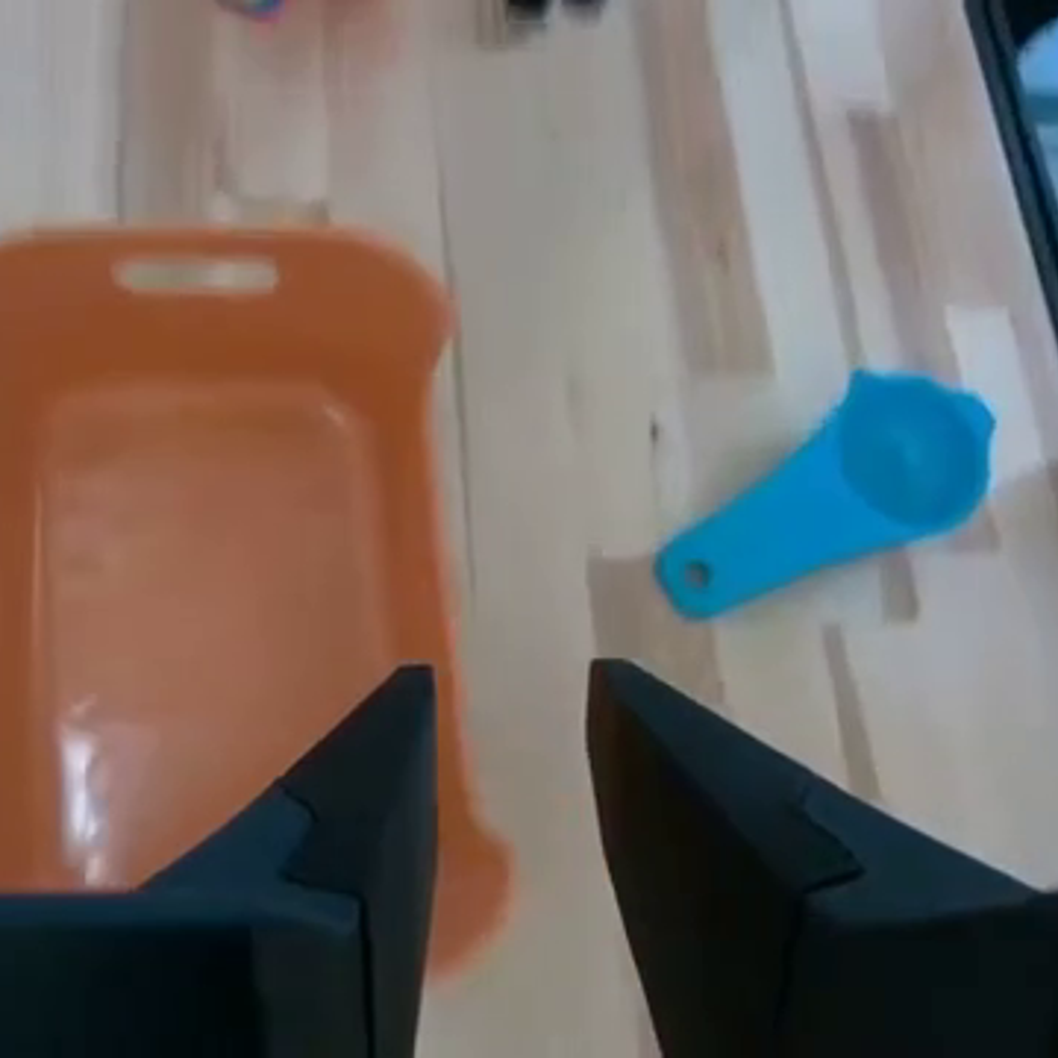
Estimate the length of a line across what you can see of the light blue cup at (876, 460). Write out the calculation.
Physical size ≈ 12.6 cm
Opposite edges: (687, 529), (991, 419)
Size in the image = sqrt((991 - 687)^2 + (529 - 419)^2) = 323 px
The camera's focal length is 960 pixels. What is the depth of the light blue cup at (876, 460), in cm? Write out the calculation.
Depth = focal length * physical size / size in the image = 960 * 12.6 / 323 = 37.4 cm
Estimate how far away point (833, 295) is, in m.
0.409
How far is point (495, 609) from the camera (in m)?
0.334
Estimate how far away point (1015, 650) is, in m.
0.370
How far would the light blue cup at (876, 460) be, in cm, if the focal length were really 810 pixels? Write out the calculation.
Depth = focal length * physical size / size in the image = 810 * 12.6 / 323 = 31.6 cm
